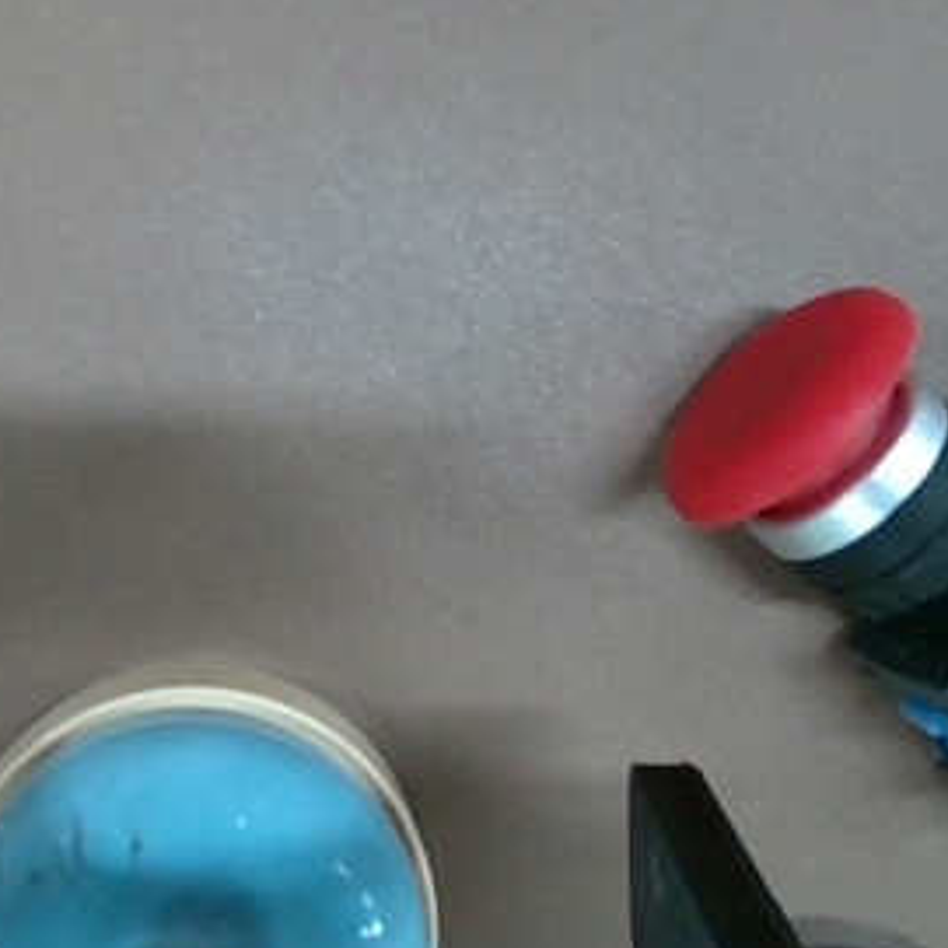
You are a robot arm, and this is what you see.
**How far should the jaws open to grab the red-capped button?
(a) 6.7 inches
(b) 0.6 inches
(c) 3.1 inches
(d) 1.4 inches**
d

**Depth estimate for the red-capped button, please.
(a) 6.4 inches
(b) 3.3 inches**
a

